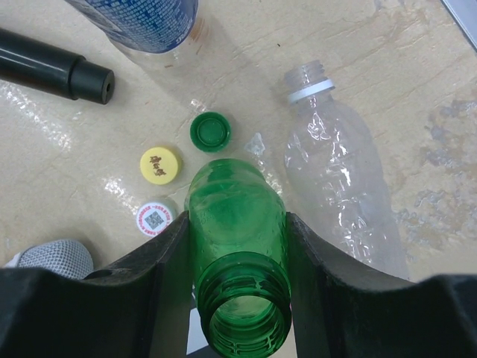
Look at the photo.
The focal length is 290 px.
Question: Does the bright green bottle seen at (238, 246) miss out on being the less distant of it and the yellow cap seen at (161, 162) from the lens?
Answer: No.

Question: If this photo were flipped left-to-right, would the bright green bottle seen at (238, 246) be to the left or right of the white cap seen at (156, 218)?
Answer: Left.

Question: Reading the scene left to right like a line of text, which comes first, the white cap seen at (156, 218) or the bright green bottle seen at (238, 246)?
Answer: The white cap.

